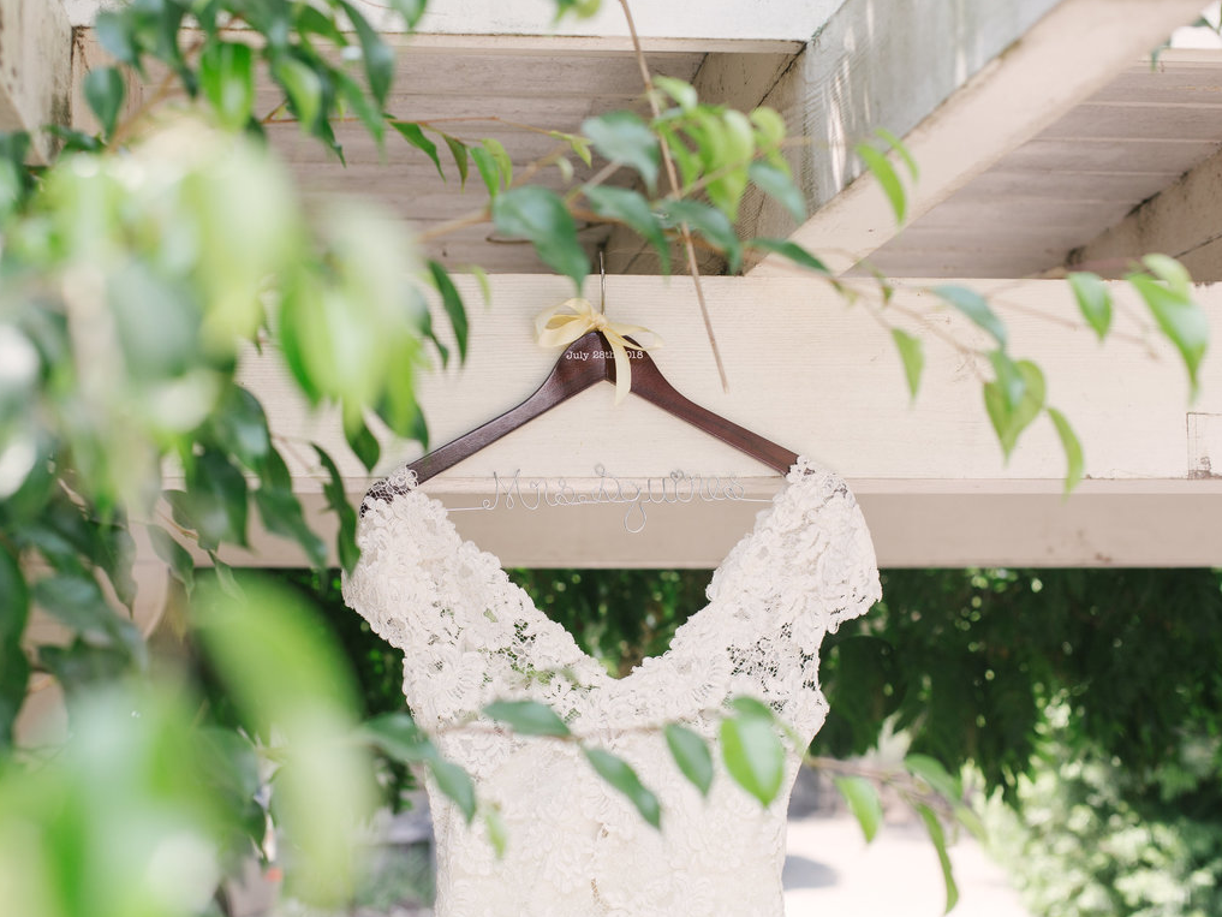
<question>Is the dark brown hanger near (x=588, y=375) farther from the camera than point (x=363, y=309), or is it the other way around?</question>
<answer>the dark brown hanger near (x=588, y=375)</answer>
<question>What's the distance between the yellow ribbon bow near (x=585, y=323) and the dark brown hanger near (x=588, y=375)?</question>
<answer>0.05 metres</answer>
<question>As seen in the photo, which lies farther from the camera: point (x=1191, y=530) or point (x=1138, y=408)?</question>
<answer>point (x=1191, y=530)</answer>
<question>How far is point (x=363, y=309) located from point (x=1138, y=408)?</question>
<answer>1.13 metres</answer>
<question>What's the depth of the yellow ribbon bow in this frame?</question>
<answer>1.68 metres</answer>
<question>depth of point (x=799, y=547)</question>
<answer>1.71 metres</answer>
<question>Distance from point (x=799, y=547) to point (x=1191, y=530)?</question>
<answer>1.09 metres</answer>
